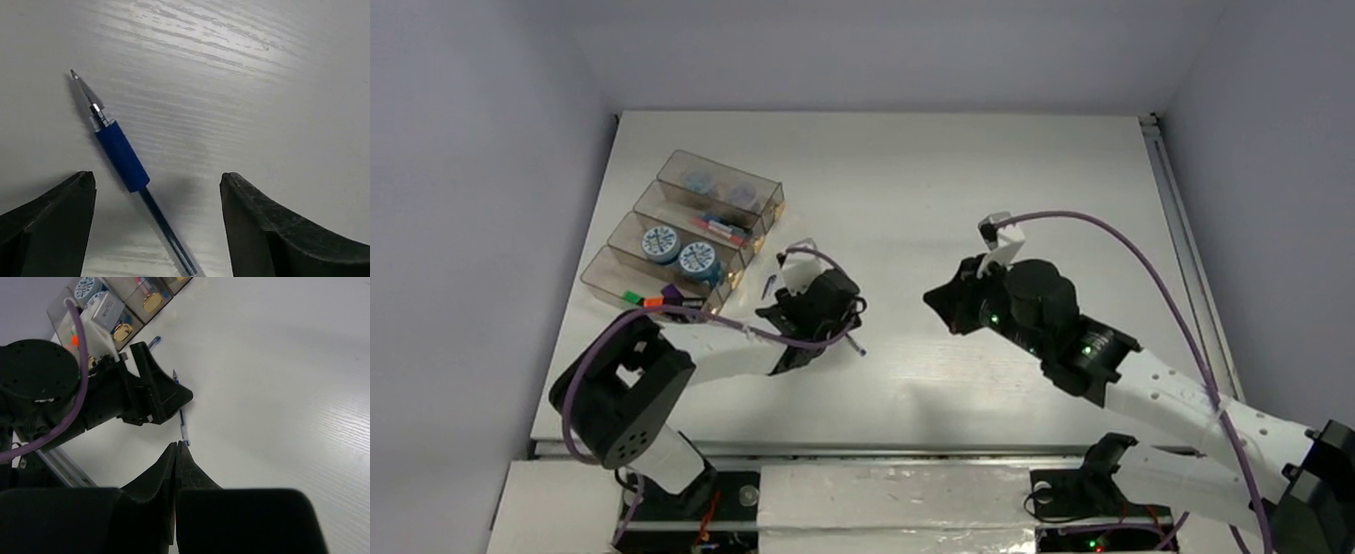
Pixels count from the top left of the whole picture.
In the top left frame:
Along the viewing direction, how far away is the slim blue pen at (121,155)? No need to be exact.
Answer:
It's about 6 inches away.
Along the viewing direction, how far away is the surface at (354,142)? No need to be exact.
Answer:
It's about 8 inches away.
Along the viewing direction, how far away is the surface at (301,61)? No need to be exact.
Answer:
It's about 7 inches away.
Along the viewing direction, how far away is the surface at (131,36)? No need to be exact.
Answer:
It's about 6 inches away.
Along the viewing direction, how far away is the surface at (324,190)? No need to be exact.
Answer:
It's about 7 inches away.
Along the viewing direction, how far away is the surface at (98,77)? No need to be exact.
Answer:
It's about 6 inches away.
